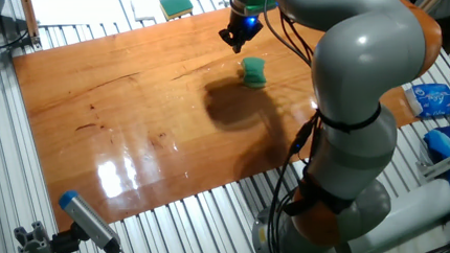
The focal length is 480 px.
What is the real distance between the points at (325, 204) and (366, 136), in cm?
17.3
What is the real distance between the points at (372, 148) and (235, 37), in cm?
54.4
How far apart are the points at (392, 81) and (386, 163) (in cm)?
19.6
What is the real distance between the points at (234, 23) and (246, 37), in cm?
7.6
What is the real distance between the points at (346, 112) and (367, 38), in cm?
12.8
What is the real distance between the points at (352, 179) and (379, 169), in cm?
5.1
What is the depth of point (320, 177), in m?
0.92
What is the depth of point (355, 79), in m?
0.74
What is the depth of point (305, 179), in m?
0.96
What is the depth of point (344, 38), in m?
0.75
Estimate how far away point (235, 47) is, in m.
1.32
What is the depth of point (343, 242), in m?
0.95
